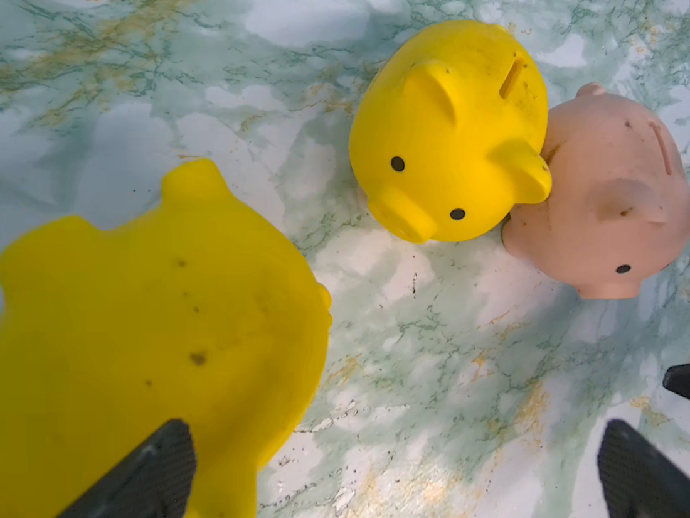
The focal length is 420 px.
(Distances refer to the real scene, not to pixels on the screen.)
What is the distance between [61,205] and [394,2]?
0.239 m

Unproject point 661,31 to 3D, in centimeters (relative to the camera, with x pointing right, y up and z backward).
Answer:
(33.6, 22.5, -39.2)

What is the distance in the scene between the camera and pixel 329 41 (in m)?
0.268

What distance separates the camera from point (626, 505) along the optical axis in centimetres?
8.4

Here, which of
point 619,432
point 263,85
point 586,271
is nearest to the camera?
point 619,432

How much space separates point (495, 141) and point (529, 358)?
0.164 meters

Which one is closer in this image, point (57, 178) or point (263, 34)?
point (57, 178)

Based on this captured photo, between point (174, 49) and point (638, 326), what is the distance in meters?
0.375

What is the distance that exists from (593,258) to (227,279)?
0.192 metres

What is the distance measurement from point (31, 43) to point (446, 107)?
209 mm

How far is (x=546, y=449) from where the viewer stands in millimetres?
278

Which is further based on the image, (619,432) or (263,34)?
(263,34)

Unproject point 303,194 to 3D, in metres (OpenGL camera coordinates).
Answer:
(-0.023, 0.037, -0.250)

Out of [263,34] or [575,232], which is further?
[263,34]

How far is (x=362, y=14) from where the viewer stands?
10.99 inches

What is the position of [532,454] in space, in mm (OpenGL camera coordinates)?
(121, -115, -274)

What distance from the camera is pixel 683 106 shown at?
383 millimetres

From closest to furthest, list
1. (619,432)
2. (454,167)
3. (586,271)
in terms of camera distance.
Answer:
(619,432)
(454,167)
(586,271)

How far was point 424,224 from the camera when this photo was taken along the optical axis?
0.203 metres

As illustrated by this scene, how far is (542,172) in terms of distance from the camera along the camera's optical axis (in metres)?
0.170

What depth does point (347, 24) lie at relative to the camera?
274 millimetres

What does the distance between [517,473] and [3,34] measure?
361mm

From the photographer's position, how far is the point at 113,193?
221 mm
